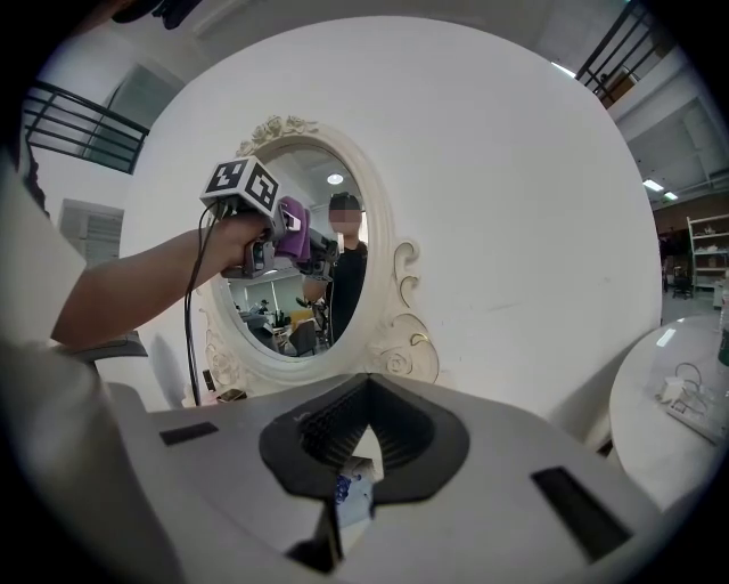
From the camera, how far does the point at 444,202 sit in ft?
0.95

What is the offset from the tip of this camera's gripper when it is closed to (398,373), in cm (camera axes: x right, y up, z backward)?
(6.1, -9.9, -18.7)

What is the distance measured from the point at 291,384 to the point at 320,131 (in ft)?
1.93

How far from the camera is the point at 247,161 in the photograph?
15.7cm

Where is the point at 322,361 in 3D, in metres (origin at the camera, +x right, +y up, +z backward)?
(-0.096, -0.150, -0.342)

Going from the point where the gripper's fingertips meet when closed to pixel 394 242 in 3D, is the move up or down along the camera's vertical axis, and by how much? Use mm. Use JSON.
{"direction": "up", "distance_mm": 138}

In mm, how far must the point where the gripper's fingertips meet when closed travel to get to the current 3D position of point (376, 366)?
239

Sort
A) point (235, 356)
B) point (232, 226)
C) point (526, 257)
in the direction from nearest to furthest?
1. point (232, 226)
2. point (526, 257)
3. point (235, 356)

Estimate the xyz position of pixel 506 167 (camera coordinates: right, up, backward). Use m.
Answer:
(0.299, 0.267, -0.268)

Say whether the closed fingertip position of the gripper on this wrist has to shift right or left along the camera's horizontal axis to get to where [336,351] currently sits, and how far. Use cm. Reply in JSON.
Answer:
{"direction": "left", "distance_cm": 5.8}

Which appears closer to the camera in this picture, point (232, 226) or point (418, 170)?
point (232, 226)

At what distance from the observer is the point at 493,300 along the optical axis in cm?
29.1

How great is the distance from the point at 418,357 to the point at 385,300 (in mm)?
125

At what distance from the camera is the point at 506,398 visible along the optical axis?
30.1 centimetres

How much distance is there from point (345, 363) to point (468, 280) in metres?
0.29

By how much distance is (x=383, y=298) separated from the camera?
308 millimetres

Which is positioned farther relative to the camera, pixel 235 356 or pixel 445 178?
pixel 235 356

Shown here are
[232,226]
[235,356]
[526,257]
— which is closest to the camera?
[232,226]

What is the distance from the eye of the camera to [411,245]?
296 mm

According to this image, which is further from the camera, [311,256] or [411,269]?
[311,256]

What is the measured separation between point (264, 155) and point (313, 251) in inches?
13.35

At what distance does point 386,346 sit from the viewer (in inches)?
12.47

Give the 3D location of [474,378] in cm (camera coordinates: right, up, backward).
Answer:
(21.9, -18.3, -30.3)

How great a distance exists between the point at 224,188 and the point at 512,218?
47.3 cm

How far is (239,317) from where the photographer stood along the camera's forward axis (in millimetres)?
416

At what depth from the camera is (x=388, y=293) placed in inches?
12.11
